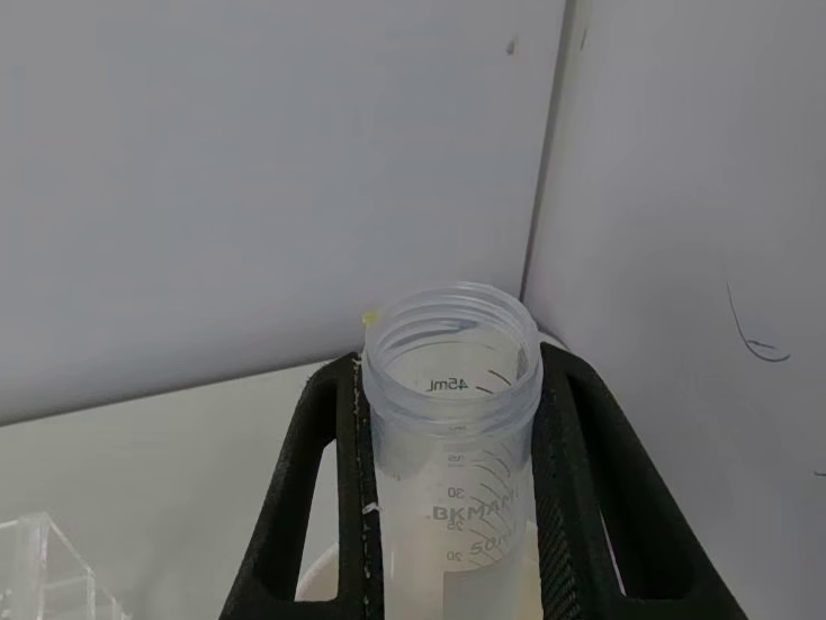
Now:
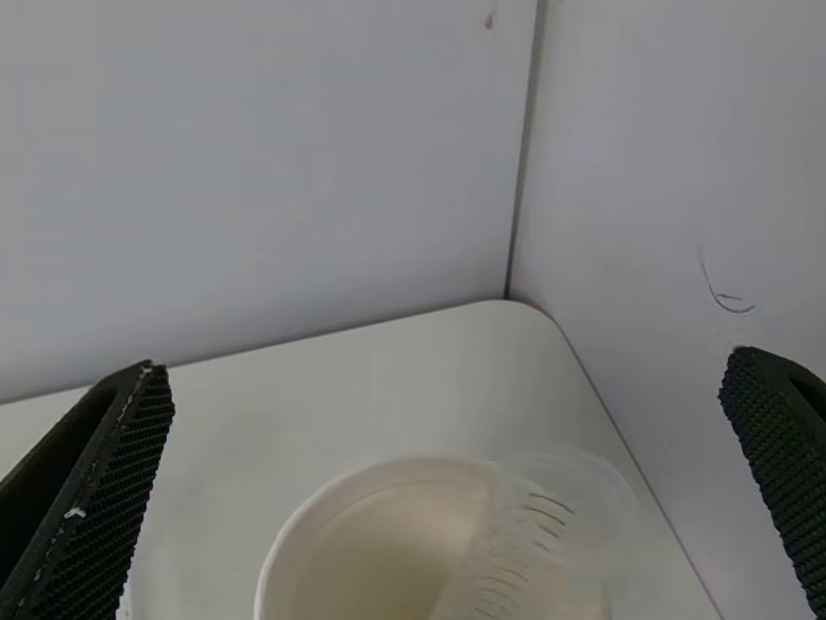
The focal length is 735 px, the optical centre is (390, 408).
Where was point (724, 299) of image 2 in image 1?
[755, 347]
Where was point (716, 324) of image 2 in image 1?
[749, 373]
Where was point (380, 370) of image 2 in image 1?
hidden
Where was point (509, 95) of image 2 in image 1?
[526, 120]
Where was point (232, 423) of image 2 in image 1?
[237, 455]
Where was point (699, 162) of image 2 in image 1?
[732, 204]
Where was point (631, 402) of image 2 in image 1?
[650, 439]
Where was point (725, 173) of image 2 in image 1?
[760, 218]
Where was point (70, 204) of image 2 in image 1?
[71, 231]
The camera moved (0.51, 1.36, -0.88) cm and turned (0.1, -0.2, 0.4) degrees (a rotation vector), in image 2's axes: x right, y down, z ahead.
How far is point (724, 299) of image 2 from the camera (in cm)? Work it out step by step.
In image 1: (755, 347)
Lens distortion: small
Corrected for the turn = (755, 347) rotated by (-0.1, 0.2, -0.4) degrees = (758, 346)
Parallax in y = 346 − 299 = 47 px
Pixels from centre = 346 − 408 = -62 px
Depth = (focal length × move down − pixels from centre × move ahead) ÷ parallax = (735 × 1.36 − (-62) × (-0.88)) ÷ 47 = (999.6 − 54.56) ÷ 47 = 945.04 ÷ 47 = 20.1 cm
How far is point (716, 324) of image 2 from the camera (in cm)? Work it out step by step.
In image 1: (749, 373)
Lens distortion: small
Corrected for the turn = (749, 373) rotated by (-0.1, 0.2, -0.4) degrees = (752, 372)
Parallax in y = 372 − 324 = 48 px
Pixels from centre = 372 − 408 = -36 px
Depth = (focal length × move down − pixels from centre × move ahead) ÷ parallax = (735 × 1.36 − (-36) × (-0.88)) ÷ 48 = (999.6 − 31.68) ÷ 48 = 967.92 ÷ 48 = 20.2 cm
